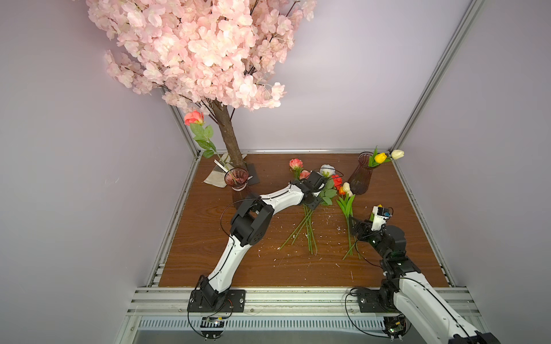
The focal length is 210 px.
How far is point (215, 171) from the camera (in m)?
1.141
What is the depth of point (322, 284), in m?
0.781
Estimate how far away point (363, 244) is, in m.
0.878
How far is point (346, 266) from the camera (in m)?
0.828
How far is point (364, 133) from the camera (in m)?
1.146
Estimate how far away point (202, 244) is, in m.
0.893
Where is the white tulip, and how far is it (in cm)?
(397, 154), 82.2 cm
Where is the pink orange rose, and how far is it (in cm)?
(202, 134), 78.7 cm
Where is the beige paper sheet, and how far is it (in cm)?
(214, 178), 112.8 cm
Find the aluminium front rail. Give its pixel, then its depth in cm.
(327, 301), 76.0 cm
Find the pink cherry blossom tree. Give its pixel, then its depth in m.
(219, 72), 0.525 m
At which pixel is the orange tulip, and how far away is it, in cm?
(341, 190), 101.7 cm
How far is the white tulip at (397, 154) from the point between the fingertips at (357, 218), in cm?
30.2
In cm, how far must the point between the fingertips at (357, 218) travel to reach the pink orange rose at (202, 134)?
69.9
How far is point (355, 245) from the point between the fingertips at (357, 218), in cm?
11.8
